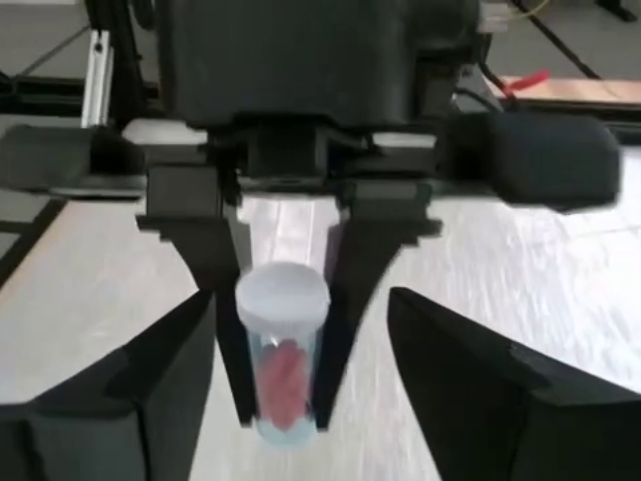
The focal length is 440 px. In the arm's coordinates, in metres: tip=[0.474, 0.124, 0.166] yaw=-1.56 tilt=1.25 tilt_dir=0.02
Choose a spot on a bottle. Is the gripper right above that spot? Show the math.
Bottle: at (282, 289)
Going straight down, the gripper lands at: (312, 312)
Gap right in the picture: about -0.008 m
Gap up in the picture: about 0.012 m
Picture right, in the arm's axes = (cos(yaw), sin(yaw)) = (cos(-1.56), sin(-1.56)) = (0.011, -1.000)
Picture up, in the arm's axes = (-sin(yaw), cos(yaw)) = (1.000, 0.011)
Move = gap right * picture right + gap up * picture up = -0.008 * (0.011, -1.000) + 0.012 * (1.000, 0.011) = (0.012, 0.008) m
Target = tip + move = (0.474, 0.124) + (0.012, 0.008) = (0.486, 0.132) m
Length of the move = sqrt(0.012^2 + 0.008^2) = 0.014 m
Lined up (within 0.02 m)? 0.014 < 0.02, so yes
